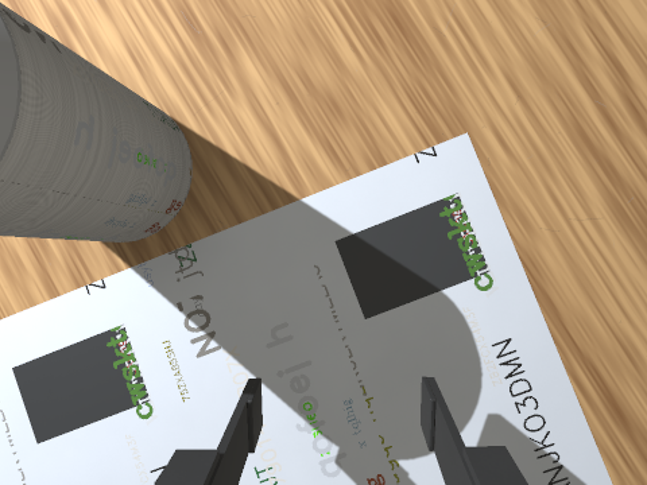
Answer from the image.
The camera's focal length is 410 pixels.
In camera coordinates, the can at [35, 135] has a depth of 12.2 centimeters.
The vector from the surface at [639, 391] to the surface at [635, 80] has a length of 14.9 centimeters.
As for the surface at [635, 80] and the surface at [34, 439], the farther away is the surface at [34, 439].
The surface at [406, 162] lies at roughly 20.4 centimeters from the camera.
Measured from the camera, the surface at [639, 391] is 18.6 centimeters away.
The surface at [405, 86] is at a depth of 20.6 centimeters.
